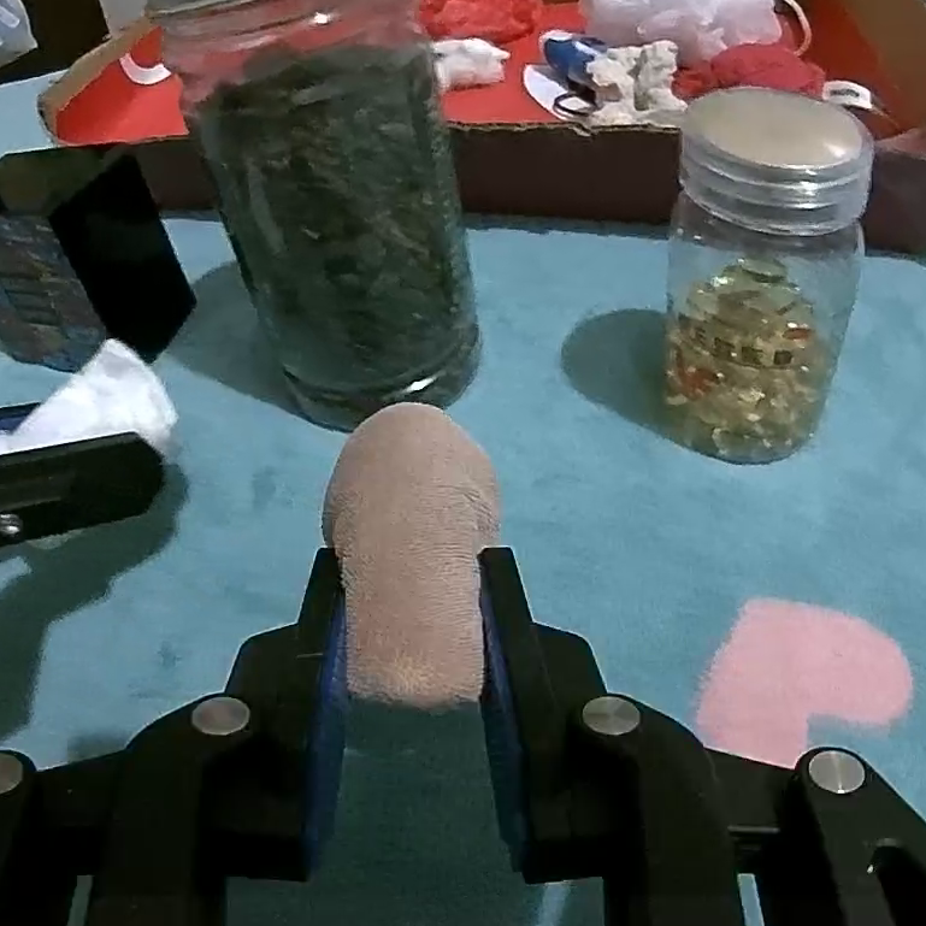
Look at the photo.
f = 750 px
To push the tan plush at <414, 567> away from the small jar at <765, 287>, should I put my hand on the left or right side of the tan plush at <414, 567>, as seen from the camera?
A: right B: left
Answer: A
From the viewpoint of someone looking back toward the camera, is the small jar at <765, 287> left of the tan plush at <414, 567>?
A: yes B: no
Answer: A
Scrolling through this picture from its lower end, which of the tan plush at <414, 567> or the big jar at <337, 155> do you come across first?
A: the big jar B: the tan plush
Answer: B
